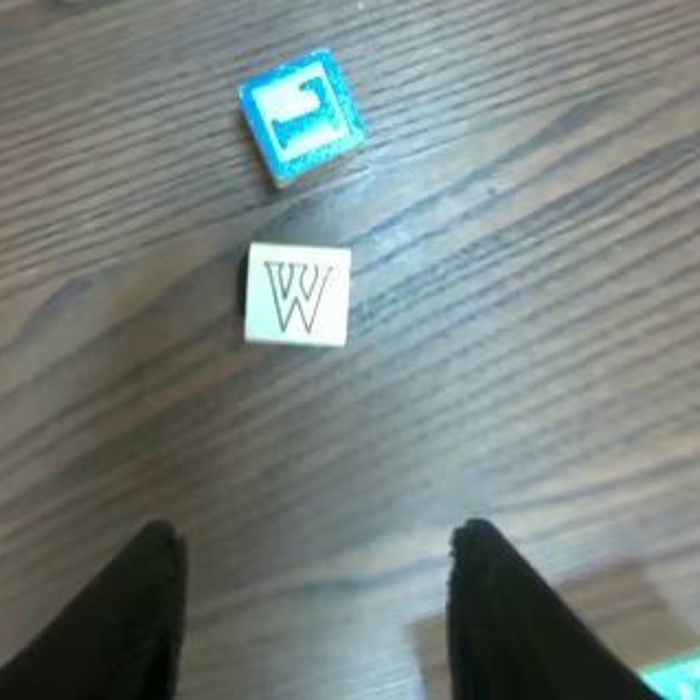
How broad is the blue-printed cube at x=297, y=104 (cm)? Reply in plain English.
A grasp on the blue-printed cube at x=297, y=104 requires a jaw opening of about 3.0 cm.
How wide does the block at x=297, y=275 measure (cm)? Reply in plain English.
A grasp on the block at x=297, y=275 requires a jaw opening of about 3.0 cm.
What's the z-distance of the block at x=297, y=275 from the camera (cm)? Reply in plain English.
The depth of the block at x=297, y=275 is 20.9 cm.
